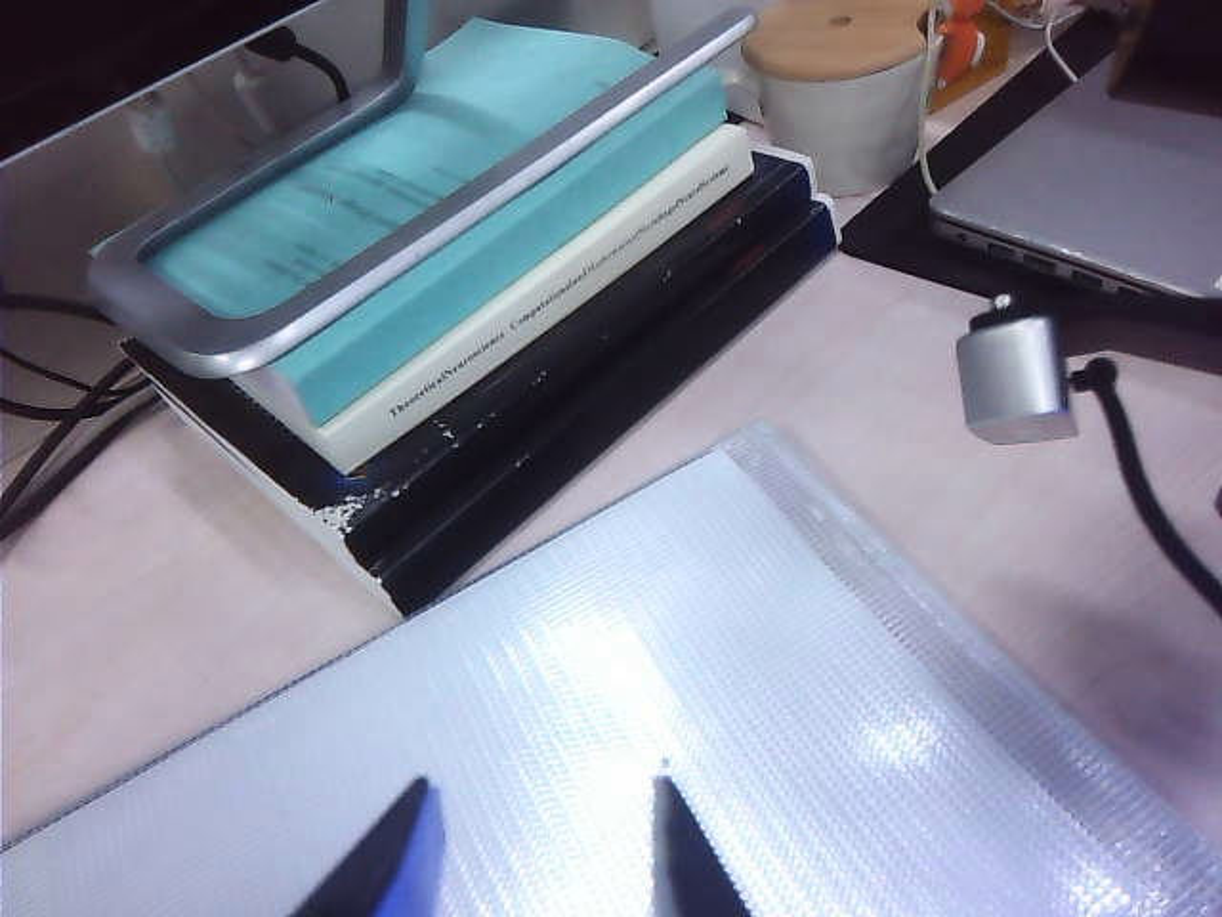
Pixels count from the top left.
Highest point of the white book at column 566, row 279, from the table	69 millimetres.
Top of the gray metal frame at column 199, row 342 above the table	103 millimetres.
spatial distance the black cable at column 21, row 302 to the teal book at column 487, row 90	244 millimetres.
